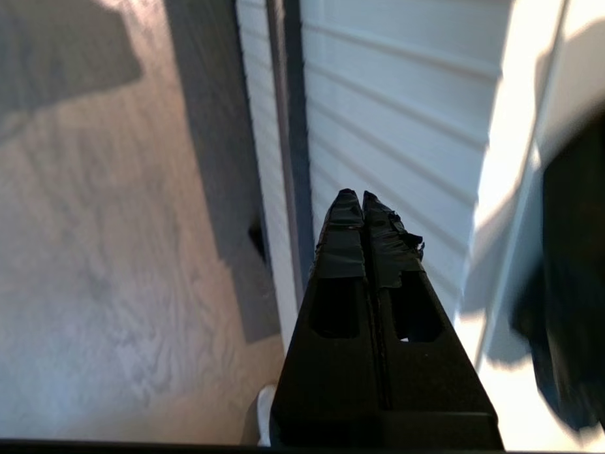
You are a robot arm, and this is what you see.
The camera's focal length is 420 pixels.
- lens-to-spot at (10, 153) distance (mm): 456
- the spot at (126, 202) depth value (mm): 531
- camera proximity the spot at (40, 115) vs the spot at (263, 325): spot at (40, 115)
